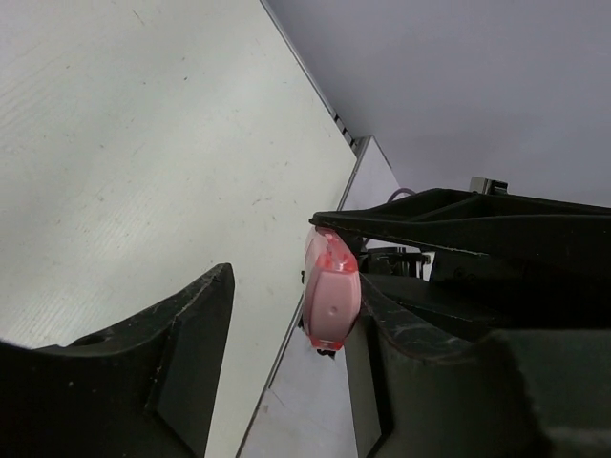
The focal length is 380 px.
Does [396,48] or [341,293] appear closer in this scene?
[341,293]

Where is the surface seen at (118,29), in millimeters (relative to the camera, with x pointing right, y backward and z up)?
(-170, -352, 193)

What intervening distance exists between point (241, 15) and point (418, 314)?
0.467 metres

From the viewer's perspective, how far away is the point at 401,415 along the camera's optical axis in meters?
0.064

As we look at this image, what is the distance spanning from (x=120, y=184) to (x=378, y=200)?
0.497 metres

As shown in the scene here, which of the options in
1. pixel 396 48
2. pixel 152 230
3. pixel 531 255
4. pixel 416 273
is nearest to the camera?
pixel 531 255

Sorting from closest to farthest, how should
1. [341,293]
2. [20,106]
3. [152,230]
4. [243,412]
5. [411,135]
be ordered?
[341,293] → [20,106] → [152,230] → [243,412] → [411,135]

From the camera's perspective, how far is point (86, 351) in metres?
0.062

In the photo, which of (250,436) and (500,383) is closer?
(500,383)

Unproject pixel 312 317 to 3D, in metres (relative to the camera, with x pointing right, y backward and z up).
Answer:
(0.004, -0.111, -0.025)

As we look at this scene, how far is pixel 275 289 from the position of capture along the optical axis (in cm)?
49.1

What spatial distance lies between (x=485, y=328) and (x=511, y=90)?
535 mm

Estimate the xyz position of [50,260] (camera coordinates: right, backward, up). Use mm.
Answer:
(-197, -295, -23)

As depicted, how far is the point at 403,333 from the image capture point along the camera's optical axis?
80 mm

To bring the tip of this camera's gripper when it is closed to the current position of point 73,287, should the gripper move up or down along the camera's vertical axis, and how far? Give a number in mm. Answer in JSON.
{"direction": "down", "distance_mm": 29}

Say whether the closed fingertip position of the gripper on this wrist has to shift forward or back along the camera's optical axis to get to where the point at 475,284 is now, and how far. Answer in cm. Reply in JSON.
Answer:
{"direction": "forward", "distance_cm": 2.9}

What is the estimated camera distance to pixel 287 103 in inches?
21.20

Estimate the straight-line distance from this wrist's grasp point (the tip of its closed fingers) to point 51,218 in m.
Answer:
0.245

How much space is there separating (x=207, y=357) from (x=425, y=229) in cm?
9.3

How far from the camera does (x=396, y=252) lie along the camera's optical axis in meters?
0.495

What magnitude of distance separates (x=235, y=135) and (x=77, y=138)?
0.600 feet

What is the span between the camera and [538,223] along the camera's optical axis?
132 mm

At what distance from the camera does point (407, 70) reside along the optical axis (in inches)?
22.79

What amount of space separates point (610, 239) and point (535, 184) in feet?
2.128

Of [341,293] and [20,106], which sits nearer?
[341,293]

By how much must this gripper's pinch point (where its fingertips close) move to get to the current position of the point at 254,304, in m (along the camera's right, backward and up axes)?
(-0.049, -0.313, -0.072)

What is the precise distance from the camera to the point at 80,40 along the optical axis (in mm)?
324
